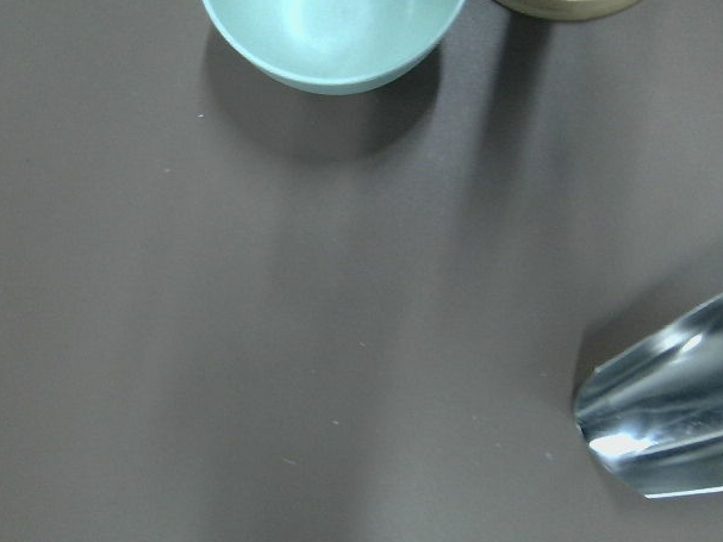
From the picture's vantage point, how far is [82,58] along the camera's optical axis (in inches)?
12.63

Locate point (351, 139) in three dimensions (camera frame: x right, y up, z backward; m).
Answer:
(-0.005, 0.074, -0.312)

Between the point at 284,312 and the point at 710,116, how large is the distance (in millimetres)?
262

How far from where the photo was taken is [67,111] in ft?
1.04

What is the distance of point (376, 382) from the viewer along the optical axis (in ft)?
0.99

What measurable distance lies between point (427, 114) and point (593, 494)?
226mm

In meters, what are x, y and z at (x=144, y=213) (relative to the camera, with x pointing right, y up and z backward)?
(-0.123, 0.033, -0.312)

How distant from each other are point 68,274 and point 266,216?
117mm

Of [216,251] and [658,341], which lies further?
[216,251]

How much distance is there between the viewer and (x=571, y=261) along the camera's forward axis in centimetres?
30.3

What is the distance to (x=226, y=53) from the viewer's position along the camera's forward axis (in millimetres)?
319

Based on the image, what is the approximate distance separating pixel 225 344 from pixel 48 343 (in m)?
0.10

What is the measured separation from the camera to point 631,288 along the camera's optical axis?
0.30 meters

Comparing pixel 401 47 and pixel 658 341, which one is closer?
pixel 658 341

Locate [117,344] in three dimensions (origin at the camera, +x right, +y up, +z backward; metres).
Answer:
(-0.137, -0.041, -0.307)

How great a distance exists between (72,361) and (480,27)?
0.979 feet

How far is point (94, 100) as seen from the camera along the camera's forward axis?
318 millimetres

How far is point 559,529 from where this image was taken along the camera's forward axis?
293mm

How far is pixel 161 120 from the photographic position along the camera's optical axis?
0.32 meters

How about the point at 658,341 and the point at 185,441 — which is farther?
the point at 185,441

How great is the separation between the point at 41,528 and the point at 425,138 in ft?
1.00
